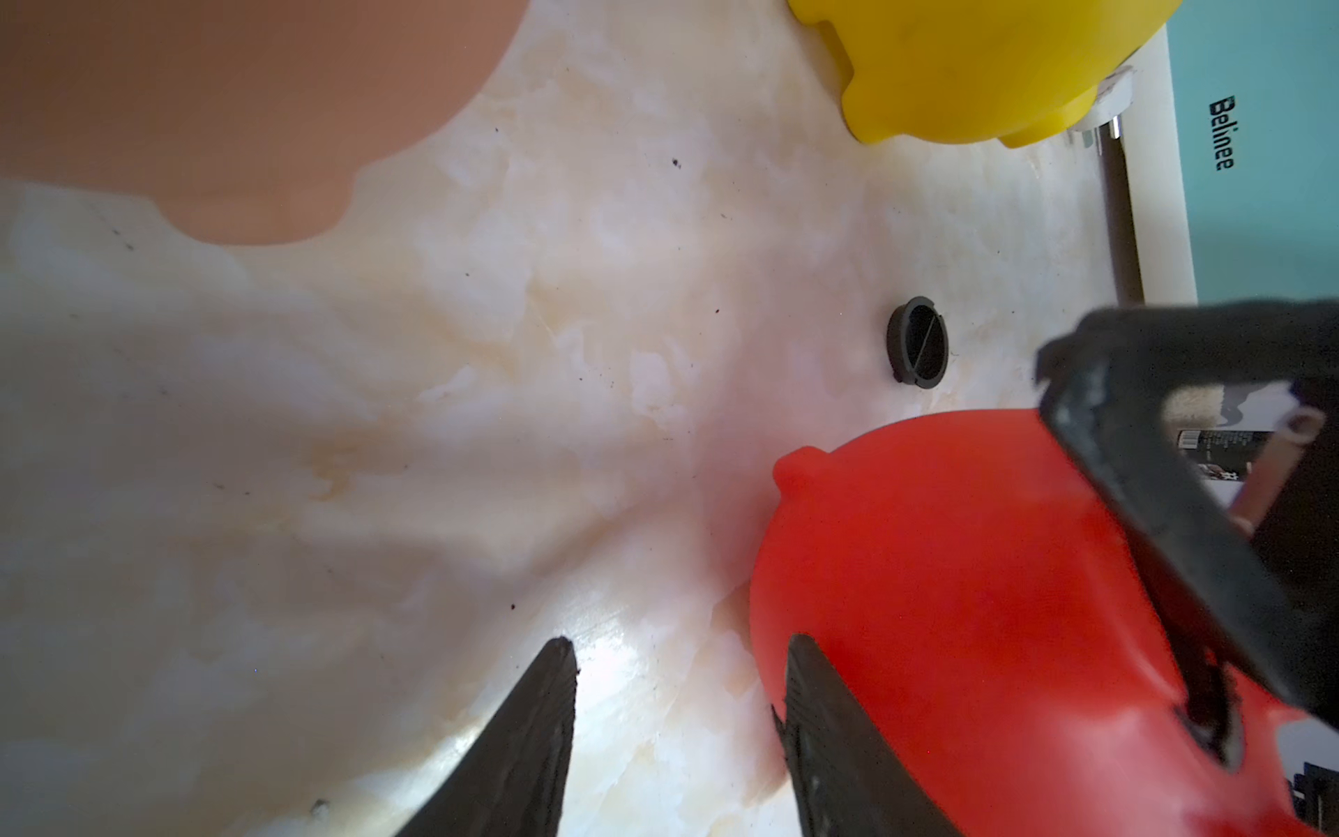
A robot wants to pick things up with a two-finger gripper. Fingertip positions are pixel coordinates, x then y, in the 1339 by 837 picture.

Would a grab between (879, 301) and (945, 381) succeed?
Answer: Yes

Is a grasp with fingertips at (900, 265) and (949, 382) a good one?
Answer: No

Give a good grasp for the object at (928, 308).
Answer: [[905, 273], [921, 414]]

